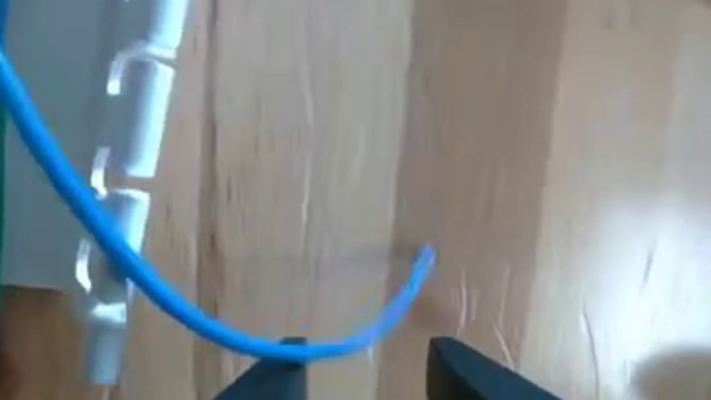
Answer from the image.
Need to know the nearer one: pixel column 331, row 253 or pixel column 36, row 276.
pixel column 36, row 276
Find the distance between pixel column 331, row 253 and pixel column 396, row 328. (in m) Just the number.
0.025
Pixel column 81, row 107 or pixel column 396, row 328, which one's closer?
pixel column 81, row 107
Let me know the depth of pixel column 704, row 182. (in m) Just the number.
0.191
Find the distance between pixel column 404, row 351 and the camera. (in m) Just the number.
0.145
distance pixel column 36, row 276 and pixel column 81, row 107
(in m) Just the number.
0.030
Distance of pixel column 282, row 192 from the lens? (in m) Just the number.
0.125
